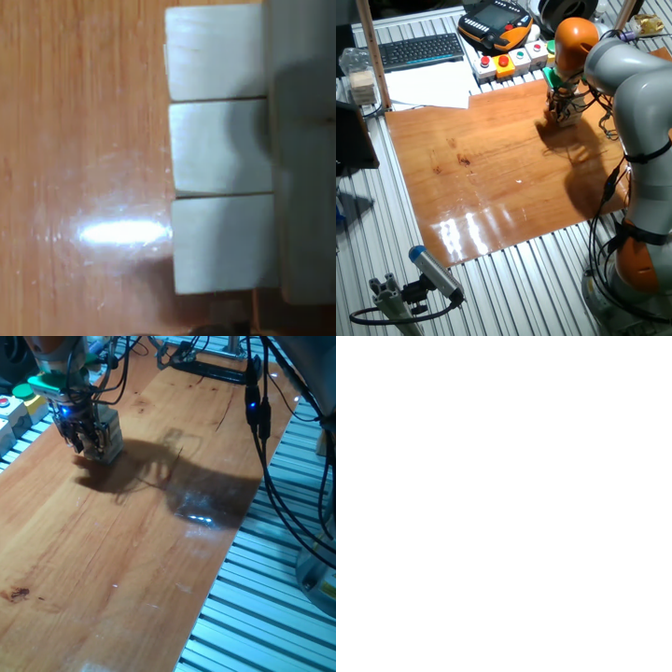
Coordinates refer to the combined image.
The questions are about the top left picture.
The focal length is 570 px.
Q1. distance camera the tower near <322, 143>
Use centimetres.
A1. 13.1 centimetres.

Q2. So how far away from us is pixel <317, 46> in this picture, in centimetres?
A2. 13.2 centimetres.

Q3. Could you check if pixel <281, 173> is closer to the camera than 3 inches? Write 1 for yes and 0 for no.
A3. 0

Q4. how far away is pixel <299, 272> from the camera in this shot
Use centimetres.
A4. Pixel <299, 272> sits about 13.0 centimetres away.

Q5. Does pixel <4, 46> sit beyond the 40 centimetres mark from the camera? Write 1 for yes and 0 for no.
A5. 0

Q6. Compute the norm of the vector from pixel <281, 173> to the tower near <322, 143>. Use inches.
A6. It's about 0.5 inches.

